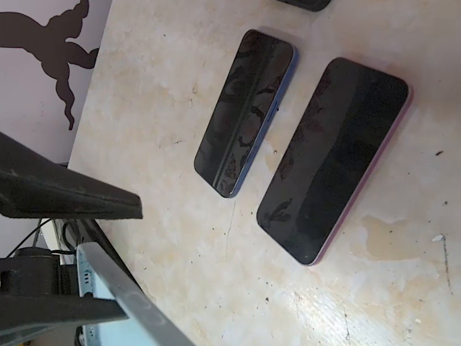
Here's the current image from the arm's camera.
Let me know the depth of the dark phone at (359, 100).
25.8 centimetres.
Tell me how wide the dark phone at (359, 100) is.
6.9 centimetres.
